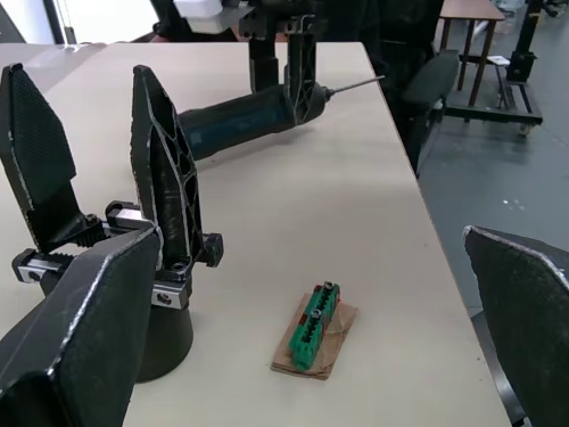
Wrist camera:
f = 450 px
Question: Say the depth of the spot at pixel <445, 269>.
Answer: About 0.269 m.

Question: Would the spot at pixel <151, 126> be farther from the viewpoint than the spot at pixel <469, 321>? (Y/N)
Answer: N.

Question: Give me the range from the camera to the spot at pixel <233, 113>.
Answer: About 0.343 m.

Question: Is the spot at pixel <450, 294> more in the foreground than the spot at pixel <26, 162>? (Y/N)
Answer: N.

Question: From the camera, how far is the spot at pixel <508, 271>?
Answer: About 0.084 m.

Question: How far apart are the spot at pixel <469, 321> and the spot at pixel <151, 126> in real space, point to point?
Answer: About 0.185 m.

